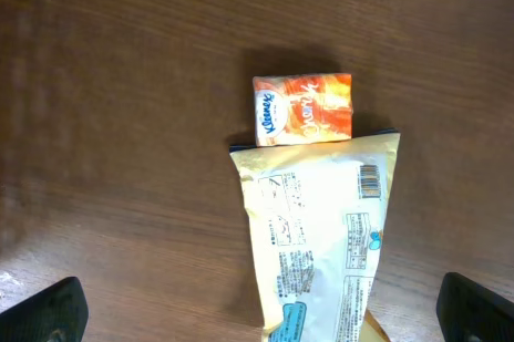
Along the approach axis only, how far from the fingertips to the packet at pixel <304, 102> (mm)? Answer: 193
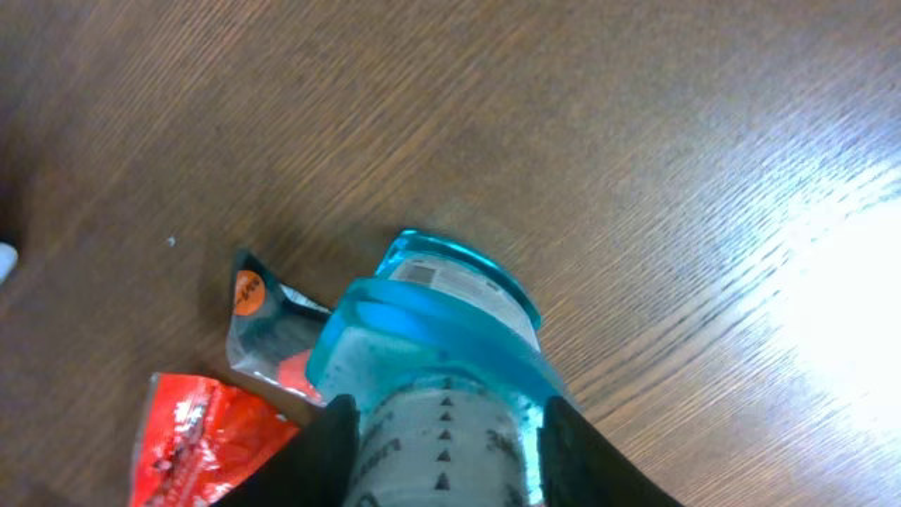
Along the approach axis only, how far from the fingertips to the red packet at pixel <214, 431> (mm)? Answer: 98
